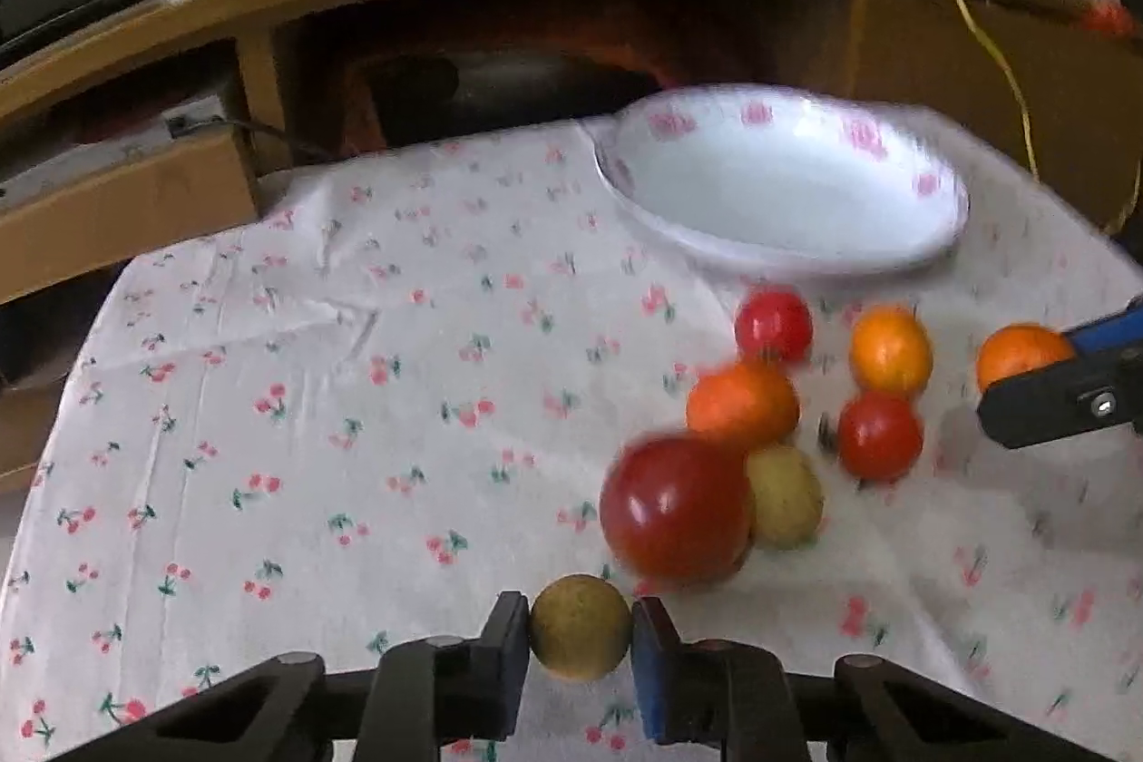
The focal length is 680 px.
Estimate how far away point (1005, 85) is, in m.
0.424
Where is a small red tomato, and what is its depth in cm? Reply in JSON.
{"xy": [774, 321], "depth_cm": 23.1}
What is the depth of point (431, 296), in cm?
28.0
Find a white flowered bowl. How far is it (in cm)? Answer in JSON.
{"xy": [764, 181], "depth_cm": 32.7}
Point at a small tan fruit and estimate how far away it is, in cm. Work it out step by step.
Pixel: (577, 616)
Edges: (580, 574), (580, 680)
Span in pixels = 680 − 574 = 106 px
Physical span ≈ 2.4 cm
Depth = focal length × physical span / span in pixels = 680 × 2.4 / 106 = 15.4 cm
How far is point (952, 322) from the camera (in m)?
0.259
